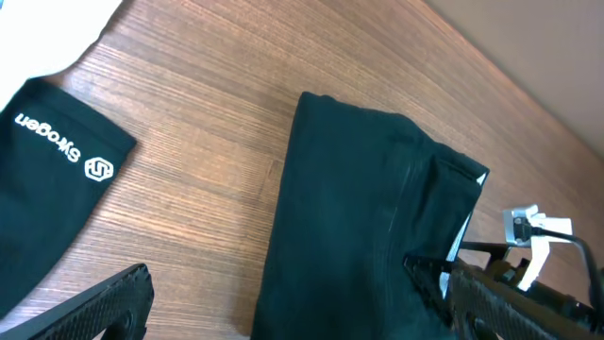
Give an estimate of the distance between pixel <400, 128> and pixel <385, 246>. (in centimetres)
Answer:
13.9 centimetres
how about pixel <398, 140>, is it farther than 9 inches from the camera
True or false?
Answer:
true
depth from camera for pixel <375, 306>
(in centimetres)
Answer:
34.5 centimetres
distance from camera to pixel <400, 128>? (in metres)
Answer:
0.366 metres
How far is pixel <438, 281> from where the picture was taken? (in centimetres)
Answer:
30.7 centimetres
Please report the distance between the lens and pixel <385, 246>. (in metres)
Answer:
0.349 metres
